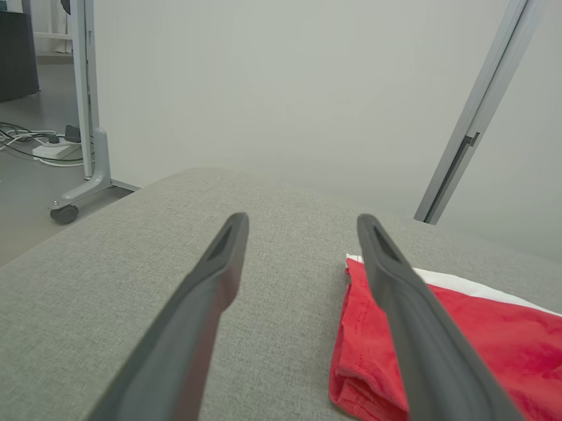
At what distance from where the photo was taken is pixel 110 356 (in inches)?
8.36

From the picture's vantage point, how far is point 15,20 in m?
1.598

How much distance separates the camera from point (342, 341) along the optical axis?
19.7 centimetres

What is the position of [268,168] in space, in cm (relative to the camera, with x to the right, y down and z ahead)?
(-3.4, -12.6, 86.2)

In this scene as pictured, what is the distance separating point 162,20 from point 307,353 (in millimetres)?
886

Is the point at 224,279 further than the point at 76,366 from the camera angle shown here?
No

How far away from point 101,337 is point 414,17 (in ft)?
2.466

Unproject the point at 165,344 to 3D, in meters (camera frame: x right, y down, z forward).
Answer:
(-0.023, 0.027, 0.062)

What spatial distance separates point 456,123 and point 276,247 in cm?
58.1

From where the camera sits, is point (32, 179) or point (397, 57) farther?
point (32, 179)

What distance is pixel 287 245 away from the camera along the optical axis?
34.4 cm

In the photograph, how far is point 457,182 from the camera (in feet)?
2.323

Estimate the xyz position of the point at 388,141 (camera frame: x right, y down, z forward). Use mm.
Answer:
(277, -179, 713)

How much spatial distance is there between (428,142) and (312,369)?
65.0 centimetres

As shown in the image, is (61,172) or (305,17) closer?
(305,17)

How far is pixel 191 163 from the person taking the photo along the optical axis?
37.17 inches

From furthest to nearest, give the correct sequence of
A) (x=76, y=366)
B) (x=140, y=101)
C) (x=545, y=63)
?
(x=140, y=101)
(x=545, y=63)
(x=76, y=366)

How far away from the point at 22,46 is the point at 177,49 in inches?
63.54

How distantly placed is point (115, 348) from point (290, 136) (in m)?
0.669

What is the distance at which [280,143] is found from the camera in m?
0.816

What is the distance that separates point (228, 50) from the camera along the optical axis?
0.751 metres

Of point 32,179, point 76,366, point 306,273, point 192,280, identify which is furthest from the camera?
point 32,179

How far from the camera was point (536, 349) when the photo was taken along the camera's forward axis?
0.220 meters
